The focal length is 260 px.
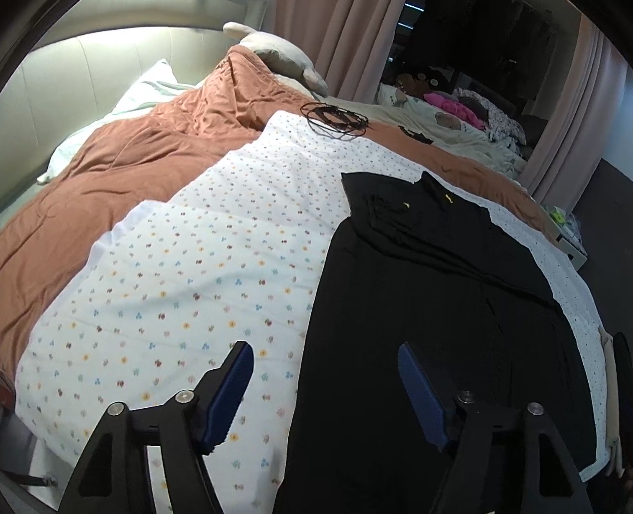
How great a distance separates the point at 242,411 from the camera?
0.183m

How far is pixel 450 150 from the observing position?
929 millimetres

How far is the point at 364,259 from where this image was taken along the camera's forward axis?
35.8cm

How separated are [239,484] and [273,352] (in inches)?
5.19

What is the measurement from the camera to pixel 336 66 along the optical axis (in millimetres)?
1265

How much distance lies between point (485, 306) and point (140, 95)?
3.590 ft

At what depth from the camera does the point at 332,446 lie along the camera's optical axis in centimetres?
16.3

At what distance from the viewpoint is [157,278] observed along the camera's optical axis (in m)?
0.257

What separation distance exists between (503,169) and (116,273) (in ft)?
5.068

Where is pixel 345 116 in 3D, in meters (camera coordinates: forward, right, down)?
(0.790, 0.097, -0.491)

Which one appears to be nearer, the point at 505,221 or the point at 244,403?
the point at 244,403

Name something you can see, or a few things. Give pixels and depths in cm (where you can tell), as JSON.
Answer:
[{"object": "rust-coloured duvet", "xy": [113, 167]}, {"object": "white dotted sheet", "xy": [188, 280], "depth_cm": 26.8}, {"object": "large black garment", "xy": [426, 305], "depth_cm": 31.9}, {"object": "black cable coil", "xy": [334, 118]}]

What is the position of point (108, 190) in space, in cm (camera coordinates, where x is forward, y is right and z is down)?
(36.2, -40.0, -13.8)

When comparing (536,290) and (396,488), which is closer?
(396,488)

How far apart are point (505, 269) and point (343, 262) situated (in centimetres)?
39.4

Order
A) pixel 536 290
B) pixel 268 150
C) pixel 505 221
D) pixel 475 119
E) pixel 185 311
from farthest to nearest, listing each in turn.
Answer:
pixel 475 119, pixel 505 221, pixel 268 150, pixel 536 290, pixel 185 311

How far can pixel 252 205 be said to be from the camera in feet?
1.375

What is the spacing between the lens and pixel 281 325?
0.258 m
